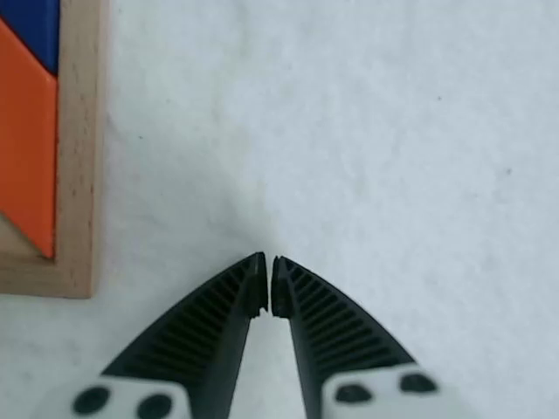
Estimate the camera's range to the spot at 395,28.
123mm.
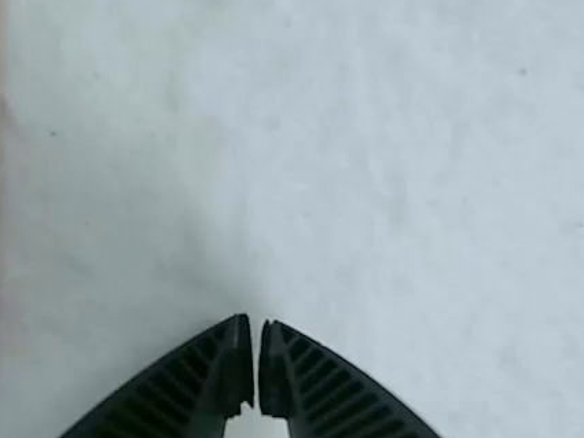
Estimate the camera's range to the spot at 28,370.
125mm.
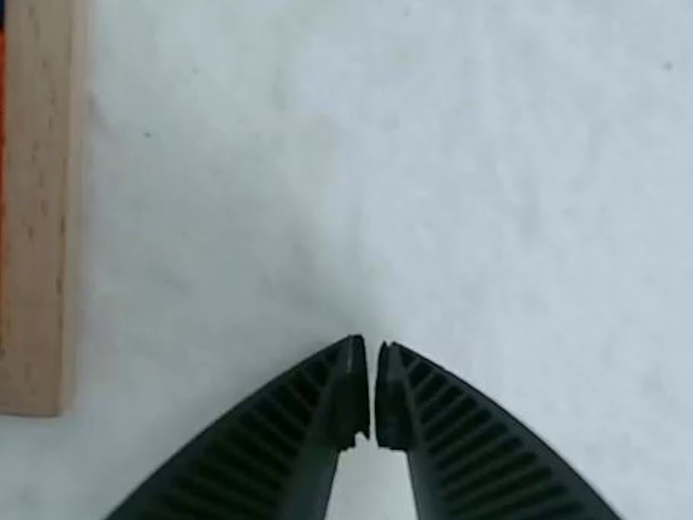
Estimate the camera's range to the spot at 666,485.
135mm.
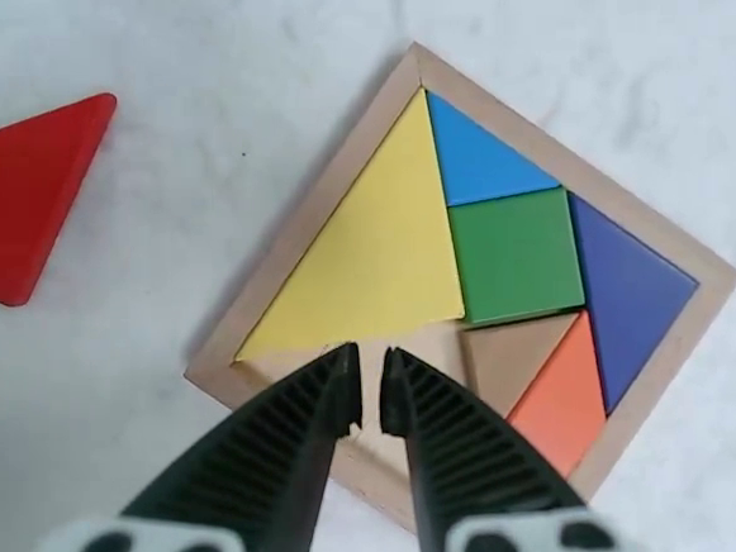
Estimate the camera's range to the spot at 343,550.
177mm.
